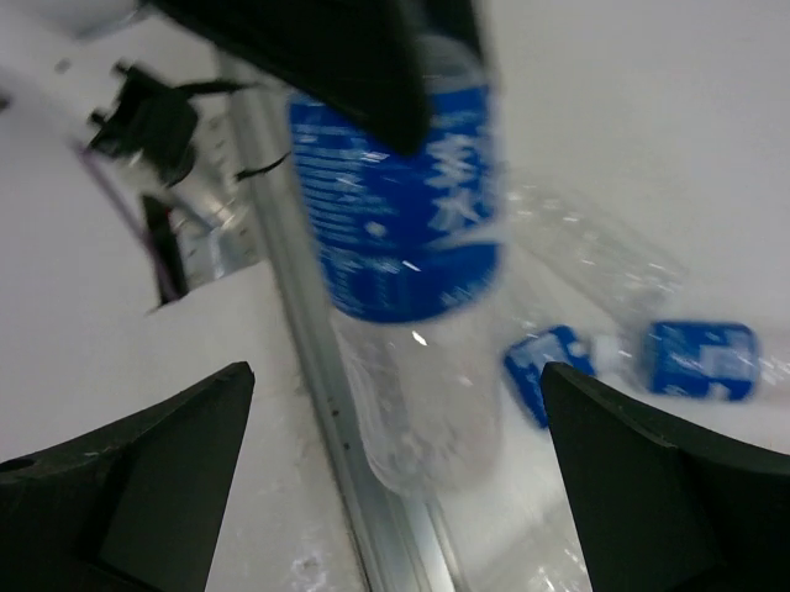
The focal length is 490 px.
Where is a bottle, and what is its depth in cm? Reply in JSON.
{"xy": [686, 358], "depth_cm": 35.8}
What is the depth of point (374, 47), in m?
0.115
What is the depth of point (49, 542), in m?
0.065
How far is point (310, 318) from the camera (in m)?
0.480
